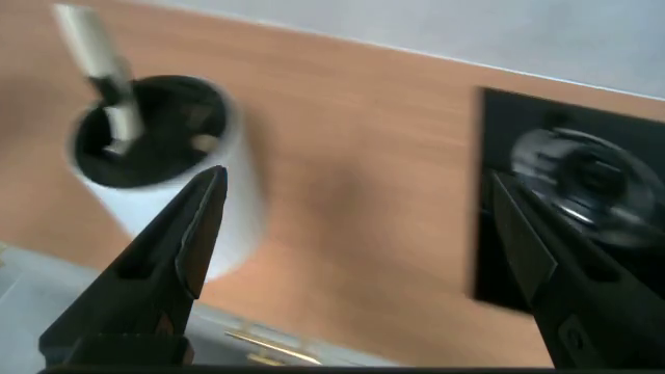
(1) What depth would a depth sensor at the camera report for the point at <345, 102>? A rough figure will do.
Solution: roughly 68 cm
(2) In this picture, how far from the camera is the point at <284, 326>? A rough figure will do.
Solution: roughly 42 cm
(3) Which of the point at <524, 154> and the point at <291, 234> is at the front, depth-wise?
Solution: the point at <291, 234>
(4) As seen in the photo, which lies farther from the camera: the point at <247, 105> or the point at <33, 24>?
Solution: the point at <33, 24>
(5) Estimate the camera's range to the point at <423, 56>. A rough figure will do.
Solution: roughly 73 cm
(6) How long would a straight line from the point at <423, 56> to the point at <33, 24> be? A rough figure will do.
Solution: roughly 92 cm
